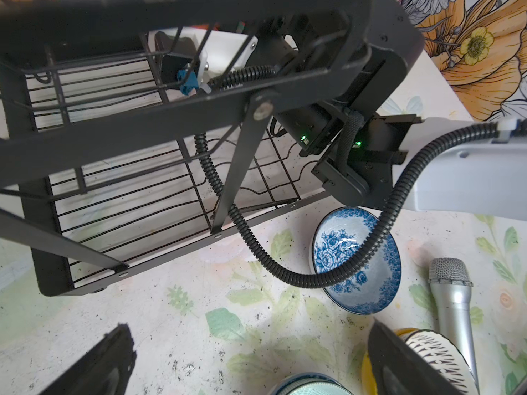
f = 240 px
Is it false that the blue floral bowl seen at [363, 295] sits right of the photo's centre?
no
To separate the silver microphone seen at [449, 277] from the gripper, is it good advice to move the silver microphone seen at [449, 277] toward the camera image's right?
yes
